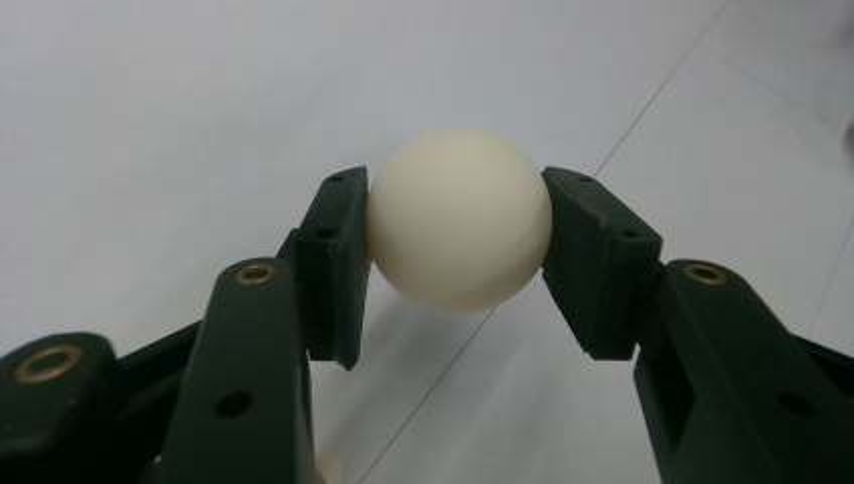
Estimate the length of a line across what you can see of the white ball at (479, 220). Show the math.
True size ≈ 4.3 cm
Endpoints: (367, 220), (550, 220)
Apparent size = 550 - 367 = 183 px
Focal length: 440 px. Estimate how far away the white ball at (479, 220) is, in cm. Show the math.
Depth = focal length · true size / apparent size = 440 · 4.3 / 183 = 10.3 cm
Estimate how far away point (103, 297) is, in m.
0.131
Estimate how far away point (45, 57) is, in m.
0.165
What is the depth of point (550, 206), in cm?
10.5
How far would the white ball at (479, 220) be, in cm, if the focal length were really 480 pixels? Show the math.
Depth = focal length · true size / apparent size = 480 · 4.3 / 183 = 11.3 cm
